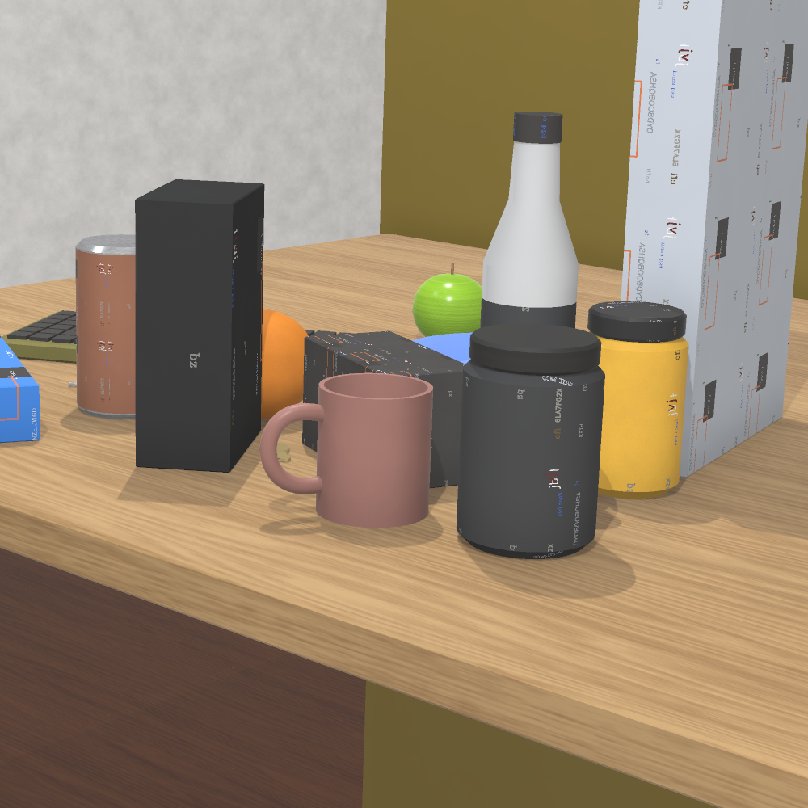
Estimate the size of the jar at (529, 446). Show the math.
Actual span ~ 13.4 cm
Edges: (523, 558), (537, 324)
Apparent span = sqrt((537 - 523)**2 + (558 - 324)**2) = 234 px
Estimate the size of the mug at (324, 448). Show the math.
Actual span ~ 9.9 cm
Edges: (260, 446), (430, 452)
Apparent span = sqrt((430 - 260)**2 + (452 - 446)**2) = 170 px
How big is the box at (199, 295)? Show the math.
Actual span ~ 19.3 cm
Edges: (199, 180), (199, 470)
Apparent span = 470 - 180 = 290 px
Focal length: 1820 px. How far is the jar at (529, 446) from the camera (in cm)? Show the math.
Depth = focal length * actual span / apparent span = 1820 * 13.4 / 234 = 104.2 cm
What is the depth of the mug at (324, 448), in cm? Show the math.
Depth = focal length * actual span / apparent span = 1820 * 9.9 / 170 = 106.0 cm
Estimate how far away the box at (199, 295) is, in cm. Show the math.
Depth = focal length * actual span / apparent span = 1820 * 19.3 / 290 = 121.1 cm
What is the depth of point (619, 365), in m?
1.10
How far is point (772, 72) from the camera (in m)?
1.21
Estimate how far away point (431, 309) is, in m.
1.53
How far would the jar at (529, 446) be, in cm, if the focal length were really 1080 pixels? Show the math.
Depth = focal length * actual span / apparent span = 1080 * 13.4 / 234 = 61.8 cm
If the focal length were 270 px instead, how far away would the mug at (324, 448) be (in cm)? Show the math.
Depth = focal length * actual span / apparent span = 270 * 9.9 / 170 = 15.7 cm
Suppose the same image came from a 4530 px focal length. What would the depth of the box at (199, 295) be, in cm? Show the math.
Depth = focal length * actual span / apparent span = 4530 * 19.3 / 290 = 301.5 cm
